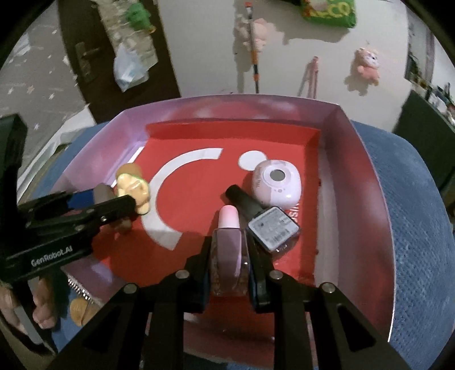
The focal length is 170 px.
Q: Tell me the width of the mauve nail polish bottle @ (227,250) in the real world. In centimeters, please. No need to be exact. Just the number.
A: 2
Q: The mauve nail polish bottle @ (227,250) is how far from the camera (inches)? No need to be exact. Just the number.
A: 4
